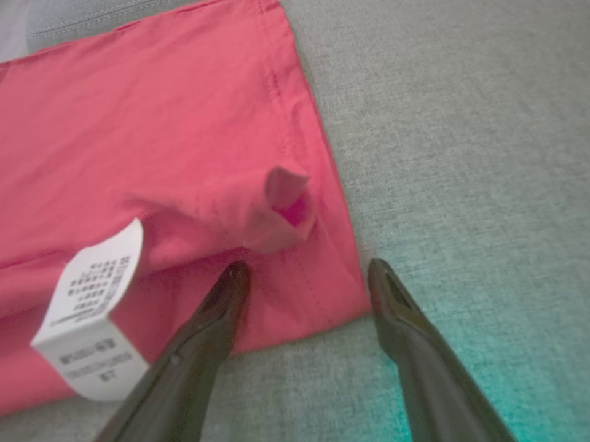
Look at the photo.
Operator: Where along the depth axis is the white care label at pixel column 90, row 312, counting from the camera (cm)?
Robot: about 7.3 cm
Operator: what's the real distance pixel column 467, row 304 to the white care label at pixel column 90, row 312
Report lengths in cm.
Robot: about 10.4 cm
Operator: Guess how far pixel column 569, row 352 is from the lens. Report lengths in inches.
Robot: about 3.1 in
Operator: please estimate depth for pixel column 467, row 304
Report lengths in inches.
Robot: about 3.5 in
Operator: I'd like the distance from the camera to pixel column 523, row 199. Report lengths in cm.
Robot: about 10.4 cm
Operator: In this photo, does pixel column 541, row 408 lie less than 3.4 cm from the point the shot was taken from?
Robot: no
